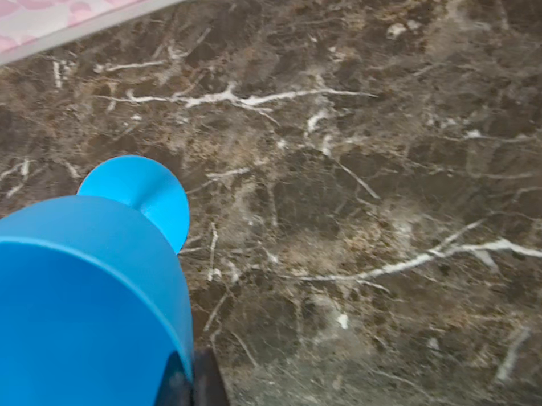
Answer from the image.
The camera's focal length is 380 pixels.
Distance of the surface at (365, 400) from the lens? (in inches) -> approximately 14.5 in
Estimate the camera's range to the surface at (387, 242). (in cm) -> approximately 37.2 cm
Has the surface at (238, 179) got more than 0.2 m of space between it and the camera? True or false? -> true
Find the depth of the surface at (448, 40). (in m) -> approximately 0.373 m
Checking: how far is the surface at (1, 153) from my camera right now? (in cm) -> approximately 47.6 cm
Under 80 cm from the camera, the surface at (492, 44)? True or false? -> true
